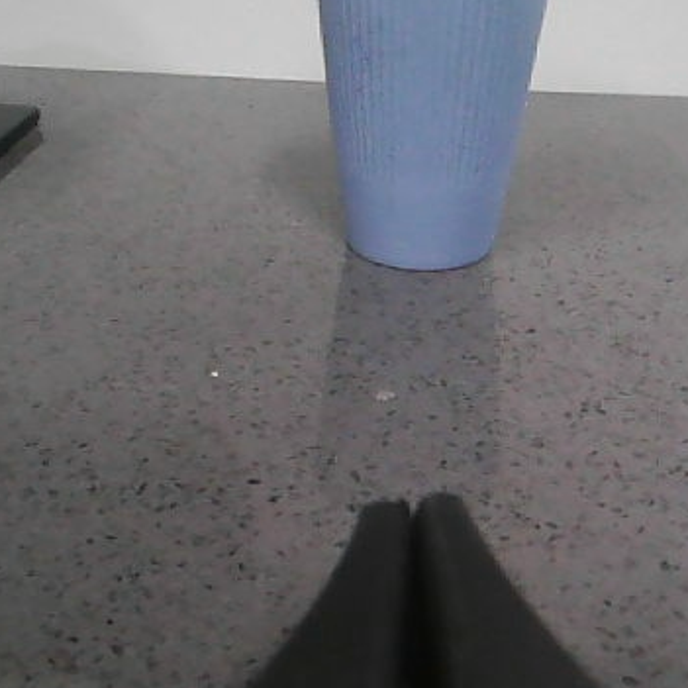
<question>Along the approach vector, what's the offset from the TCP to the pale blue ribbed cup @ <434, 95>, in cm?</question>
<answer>20.4 cm.</answer>
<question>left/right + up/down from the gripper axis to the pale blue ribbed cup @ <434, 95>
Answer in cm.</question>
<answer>0.6 cm right; 2.8 cm up.</answer>
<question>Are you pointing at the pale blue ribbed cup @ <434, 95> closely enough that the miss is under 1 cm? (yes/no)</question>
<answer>No.</answer>
